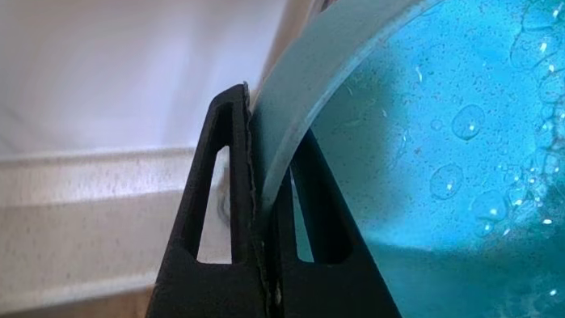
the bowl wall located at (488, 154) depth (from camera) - 183 mm
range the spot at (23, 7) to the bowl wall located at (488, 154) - 312 mm
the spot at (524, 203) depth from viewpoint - 188 mm
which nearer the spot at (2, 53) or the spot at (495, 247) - The spot at (495, 247)
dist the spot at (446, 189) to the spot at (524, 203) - 25 mm
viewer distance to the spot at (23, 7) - 342 mm
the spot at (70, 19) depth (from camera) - 365 mm
